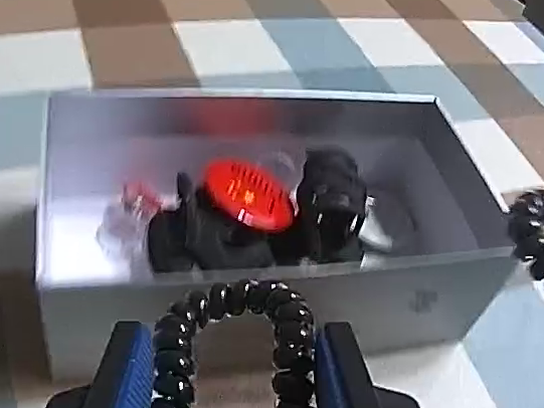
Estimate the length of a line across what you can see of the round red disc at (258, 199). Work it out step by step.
True size ≈ 4.2 cm
Edges: (202, 171), (293, 217)
Size in pixels = √((293 − 202)² + (217 − 171)²) = 102 px
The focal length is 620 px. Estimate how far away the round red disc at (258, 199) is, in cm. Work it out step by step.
Depth = focal length × true size ÷ size in pixels = 620 × 4.2 ÷ 102 = 25.5 cm
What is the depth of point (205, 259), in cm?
24.4
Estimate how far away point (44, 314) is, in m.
0.187
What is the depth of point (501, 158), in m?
0.367
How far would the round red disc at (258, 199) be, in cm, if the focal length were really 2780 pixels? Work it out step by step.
Depth = focal length × true size ÷ size in pixels = 2780 × 4.2 ÷ 102 = 114.5 cm
